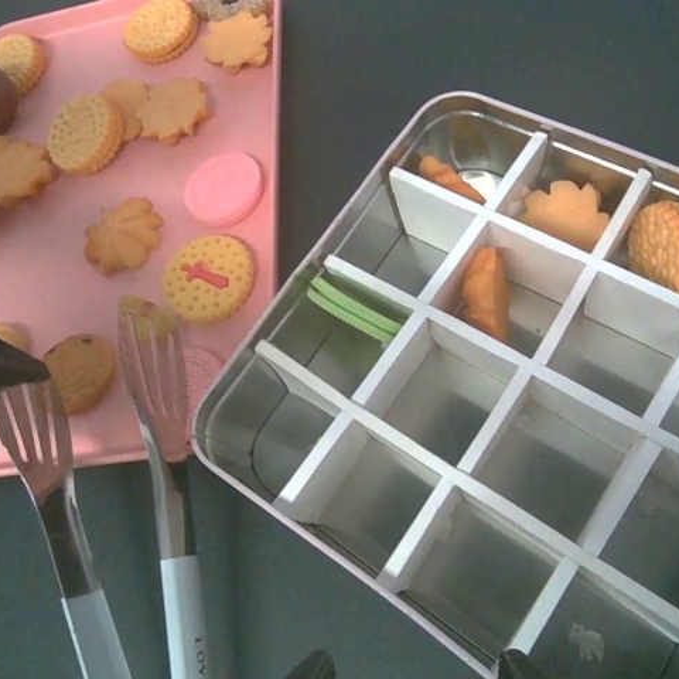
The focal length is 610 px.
The pink tray near (13, 279) appears at a camera distance of 333 millimetres.
To grasp the pale pink cookie near (222, 194), the gripper must open about 43 millimetres.
The pale pink cookie near (222, 194) appears at a camera distance of 319 millimetres.
